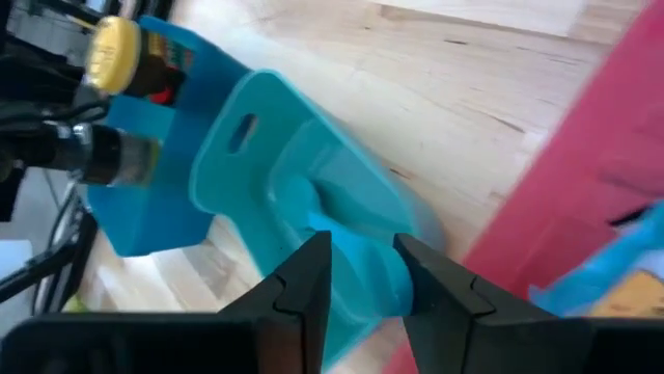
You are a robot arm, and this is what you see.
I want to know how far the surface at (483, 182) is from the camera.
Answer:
17.0 centimetres
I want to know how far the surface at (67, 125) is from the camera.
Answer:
41.9 centimetres
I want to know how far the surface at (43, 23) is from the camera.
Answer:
294.5 centimetres
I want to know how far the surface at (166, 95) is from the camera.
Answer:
24.4 centimetres
